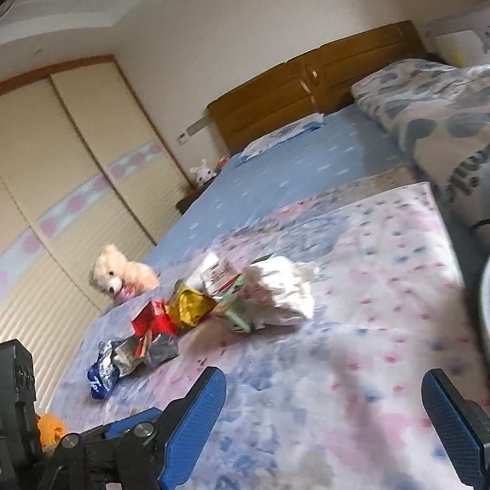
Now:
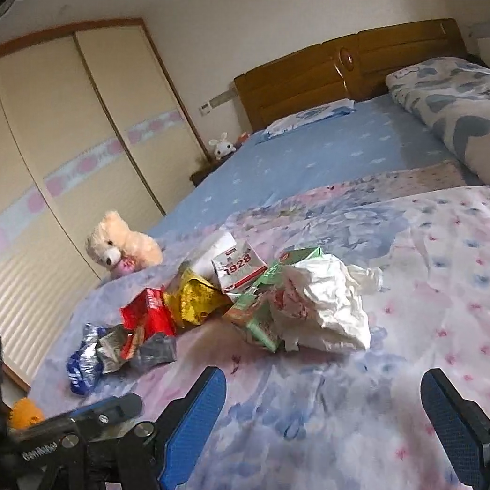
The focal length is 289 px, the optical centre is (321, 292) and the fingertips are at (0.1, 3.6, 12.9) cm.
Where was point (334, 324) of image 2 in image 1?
[284, 303]
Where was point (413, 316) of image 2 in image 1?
[346, 293]
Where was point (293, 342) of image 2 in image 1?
[260, 322]
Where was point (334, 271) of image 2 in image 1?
[280, 266]
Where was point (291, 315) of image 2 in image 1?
[255, 302]
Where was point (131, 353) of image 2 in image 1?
[143, 353]
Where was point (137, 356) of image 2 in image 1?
[147, 356]
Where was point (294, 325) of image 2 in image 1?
[259, 310]
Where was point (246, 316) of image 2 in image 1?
[225, 308]
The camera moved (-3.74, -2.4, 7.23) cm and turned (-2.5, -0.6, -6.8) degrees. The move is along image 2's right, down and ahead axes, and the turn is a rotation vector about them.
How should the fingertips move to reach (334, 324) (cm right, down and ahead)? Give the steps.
Same point in image 1: (284, 303)
Lens distortion: small
Without the rotation = (284, 303) rotated by (2.5, 0.6, 6.8) degrees = (287, 286)
Parallax in x = 287 - 334 = -47 px
Pixels from centre = 287 - 321 = -34 px
Depth = (focal length * move right - pixels from centre * move ahead) / parallax = (289 * (-3.74) - (-34) * 7.23) / (-47) = (-1080.86 - (-245.82)) / (-47) = -835.04 / (-47) = 17.8 cm
Right of the camera = (x - centre x) * depth / focal length = (334 - 321) * 17.8 / 289 = 0.8 cm
Down from the camera = (y - centre y) * depth / focal length = (324 - 292) * 17.8 / 289 = 2.0 cm
Offset = (right, down, depth) - fingertips = (0.8, 2.0, 17.8) - (0.1, 3.6, 12.9) = (0.7, -1.6, 4.9) cm
Between the fingers? no
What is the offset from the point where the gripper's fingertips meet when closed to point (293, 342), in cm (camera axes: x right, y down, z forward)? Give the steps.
Same point in image 1: (260, 322)
Lens distortion: small
Without the rotation = (260, 322) rotated by (2.5, 0.6, 6.8) degrees = (261, 302)
Parallax in y = 302 - 342 = -40 px
Pixels from centre = 302 - 292 = 10 px
Depth = (focal length * move down - pixels from centre * move ahead) / parallax = (289 * (-2.4) - 10 * 7.23) / (-40) = (-693.6 - 72.3) / (-40) = -765.9 / (-40) = 19.1 cm
Right of the camera = (x - centre x) * depth / focal length = (293 - 321) * 19.1 / 289 = -1.9 cm
Down from the camera = (y - centre y) * depth / focal length = (342 - 292) * 19.1 / 289 = 3.3 cm
Offset = (right, down, depth) - fingertips = (-1.9, 3.3, 19.1) - (0.1, 3.6, 12.9) = (-2.0, -0.3, 6.2) cm
Between the fingers? no
